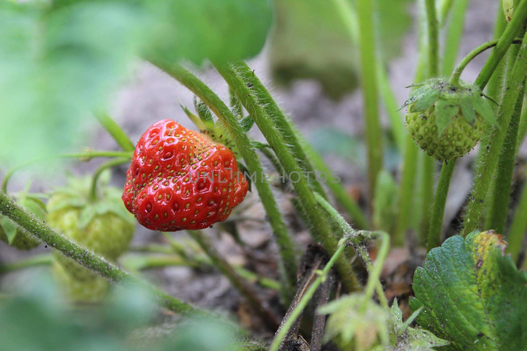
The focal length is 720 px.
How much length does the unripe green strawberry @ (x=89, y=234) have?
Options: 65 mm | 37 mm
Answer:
37 mm
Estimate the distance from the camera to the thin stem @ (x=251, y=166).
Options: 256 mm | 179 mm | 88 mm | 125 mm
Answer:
179 mm
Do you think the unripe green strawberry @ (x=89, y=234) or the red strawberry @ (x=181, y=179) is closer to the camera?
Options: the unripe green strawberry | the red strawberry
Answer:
the red strawberry
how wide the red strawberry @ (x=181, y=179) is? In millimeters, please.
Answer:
29 mm.
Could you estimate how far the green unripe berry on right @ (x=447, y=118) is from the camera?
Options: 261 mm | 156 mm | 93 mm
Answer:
156 mm
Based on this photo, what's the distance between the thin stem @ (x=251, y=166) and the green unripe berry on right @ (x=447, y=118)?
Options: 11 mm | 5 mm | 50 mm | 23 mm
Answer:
50 mm
